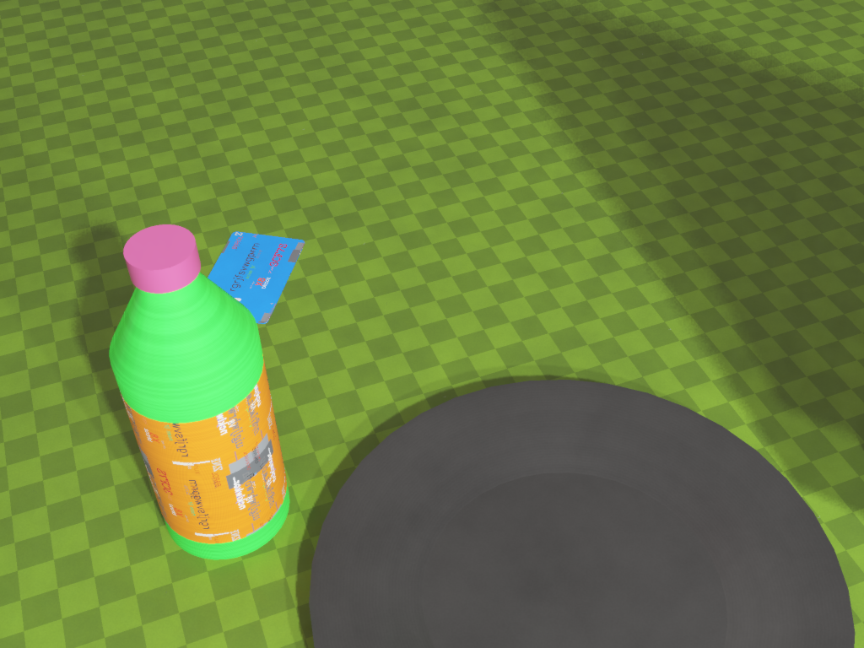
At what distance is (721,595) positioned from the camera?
51.0cm

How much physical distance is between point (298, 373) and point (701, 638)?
280 mm

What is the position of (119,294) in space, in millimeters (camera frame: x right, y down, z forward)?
(-210, -20, 683)

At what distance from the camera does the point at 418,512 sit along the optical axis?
0.54m

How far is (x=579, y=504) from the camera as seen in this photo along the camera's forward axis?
55.0cm

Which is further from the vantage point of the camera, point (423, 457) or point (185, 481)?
point (423, 457)

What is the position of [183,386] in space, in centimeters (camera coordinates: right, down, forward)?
(-10.8, 2.7, 44.3)

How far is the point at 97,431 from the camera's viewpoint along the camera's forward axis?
598 mm

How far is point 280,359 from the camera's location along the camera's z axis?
0.64m

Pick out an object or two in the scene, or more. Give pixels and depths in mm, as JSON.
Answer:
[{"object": "card", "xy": [256, 270], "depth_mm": 697}]

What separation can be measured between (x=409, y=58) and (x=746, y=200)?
0.33 metres

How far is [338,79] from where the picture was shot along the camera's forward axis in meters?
0.88

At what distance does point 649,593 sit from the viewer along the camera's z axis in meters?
0.51

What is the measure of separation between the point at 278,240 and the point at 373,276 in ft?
0.26

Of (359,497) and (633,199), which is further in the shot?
(633,199)

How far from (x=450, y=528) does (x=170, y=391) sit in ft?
0.58

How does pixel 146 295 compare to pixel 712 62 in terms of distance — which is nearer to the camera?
pixel 146 295

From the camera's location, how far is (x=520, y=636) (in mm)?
496
